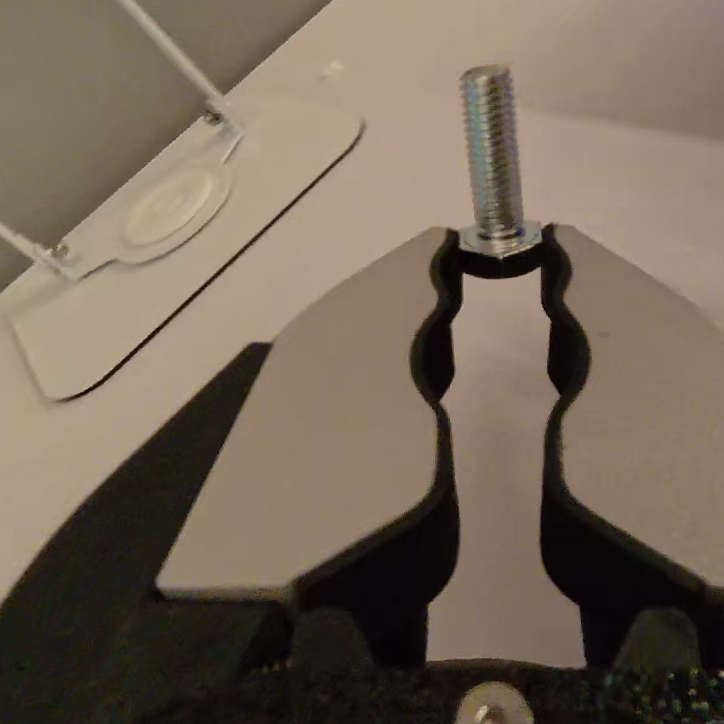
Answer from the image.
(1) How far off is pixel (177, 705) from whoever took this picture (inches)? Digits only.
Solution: 2.5
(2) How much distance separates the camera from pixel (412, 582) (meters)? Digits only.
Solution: 0.075
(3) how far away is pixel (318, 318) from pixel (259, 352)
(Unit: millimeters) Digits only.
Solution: 11
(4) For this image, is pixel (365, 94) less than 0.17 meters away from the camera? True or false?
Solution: false
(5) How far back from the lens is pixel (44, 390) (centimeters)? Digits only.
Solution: 36.8
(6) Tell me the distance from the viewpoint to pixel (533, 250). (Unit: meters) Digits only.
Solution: 0.114
